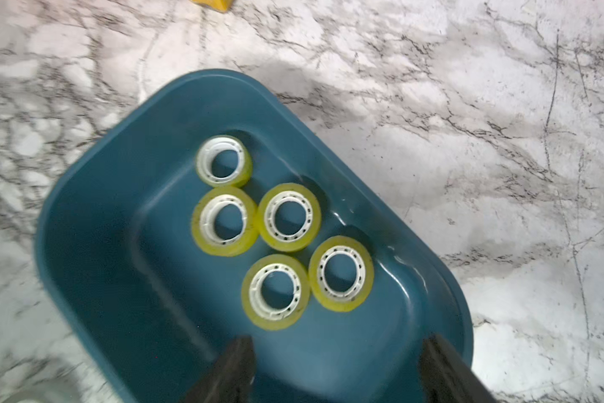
If the gripper moves 7 inches in the direction it points, is it still short of the tape roll at x=337, y=300, or not?
=> no
